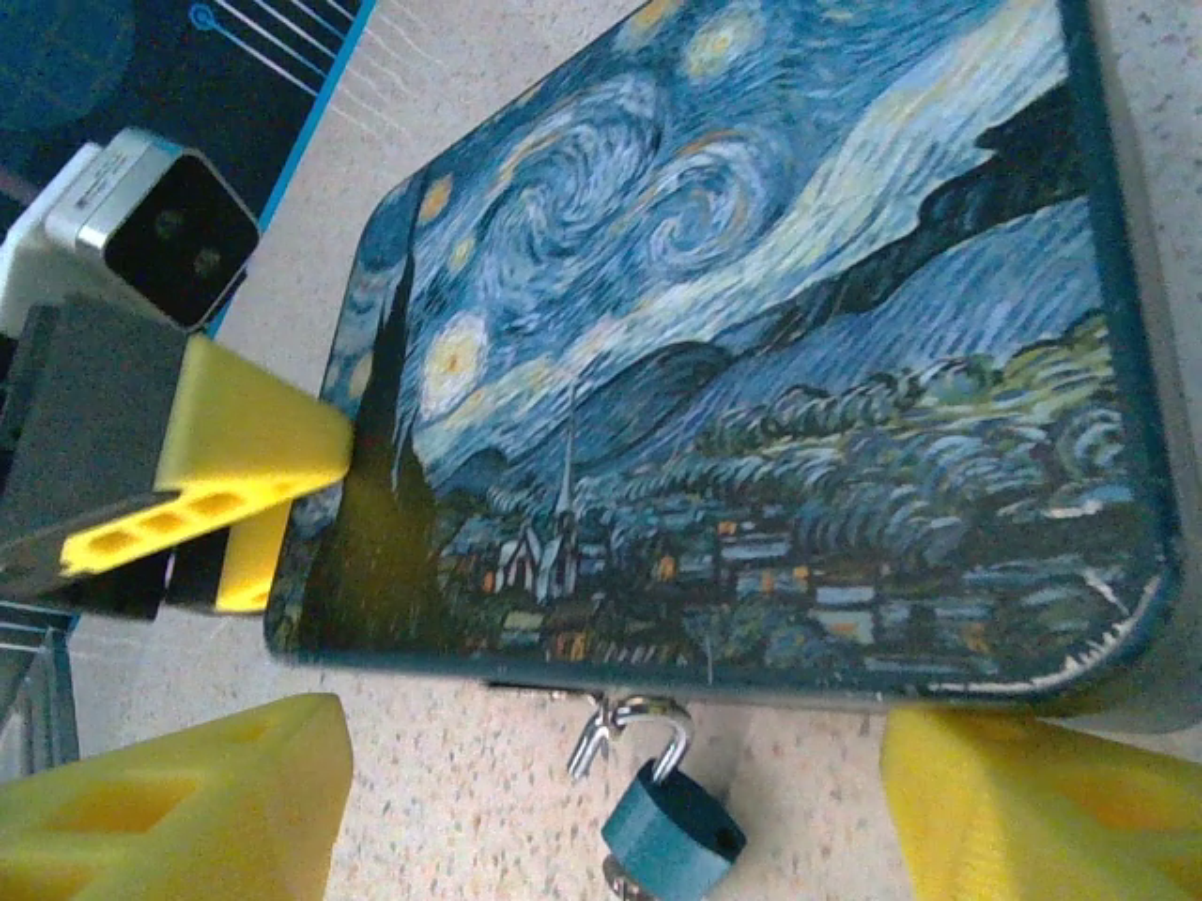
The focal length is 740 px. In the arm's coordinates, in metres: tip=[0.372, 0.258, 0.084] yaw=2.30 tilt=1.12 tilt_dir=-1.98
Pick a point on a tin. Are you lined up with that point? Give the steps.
Tin: pixel (752, 376)
Where the gripper would land, going straight down: (863, 769)
Offset right in the image ≈ 0.027 m (as if seen from straight overhead; perspective puts the point's pixel left of the landing spot)
Offset up in the image ≈ 0.040 m
Image right, in the arm's axes = (cos(yaw), sin(yaw)) = (cos(2.30), sin(2.30)) = (-0.666, 0.746)
Image up, in the arm's axes = (-sin(yaw), cos(yaw)) = (-0.746, -0.666)
Move = offset right × image right + offset up × image up = 0.027 × (-0.666, 0.746) + 0.040 × (-0.746, -0.666) = (-0.048, -0.006) m
New position = tip + move = (0.372, 0.258) + (-0.048, -0.006) = (0.324, 0.252) m
Length of the move = √((-0.048)² + (-0.006)²) = 0.048 m
Lined up (within 0.02 m)? 0.048 ≥ 0.02, so no
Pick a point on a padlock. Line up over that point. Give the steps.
Padlock: pixel (671, 826)
Where the gripper would land, going straight down: (863, 769)
Offset right in the image ≈ -0.030 m
Offset up in the image ≈ -0.009 m
Image right, in the arm's axes = (cos(yaw), sin(yaw)) = (cos(2.30), sin(2.30)) = (-0.666, 0.746)
Image up, in the arm's axes = (-sin(yaw), cos(yaw)) = (-0.746, -0.666)
Move = offset right × image right + offset up × image up = -0.030 × (-0.666, 0.746) + (-0.009) × (-0.746, -0.666) = (0.027, -0.016) m
New position = tip + move = (0.372, 0.258) + (0.027, -0.016) = (0.399, 0.242) m
Length of the move = √(0.027² + (-0.016)²) = 0.031 m
Lined up before moving (within 0.02 m)? 0.031 ≥ 0.02, so no
